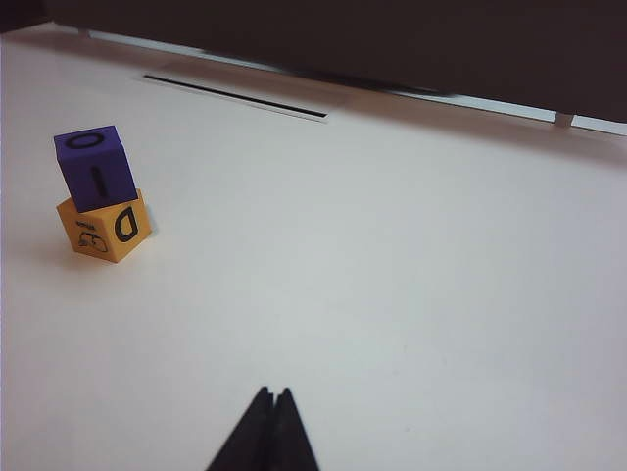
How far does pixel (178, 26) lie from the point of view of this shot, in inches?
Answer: 33.9
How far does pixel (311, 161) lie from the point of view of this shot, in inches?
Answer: 22.5
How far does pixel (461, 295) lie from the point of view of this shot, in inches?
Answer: 15.0
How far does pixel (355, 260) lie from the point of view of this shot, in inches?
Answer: 16.4
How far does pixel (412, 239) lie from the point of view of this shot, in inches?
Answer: 17.4
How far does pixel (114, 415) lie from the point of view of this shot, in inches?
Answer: 11.5
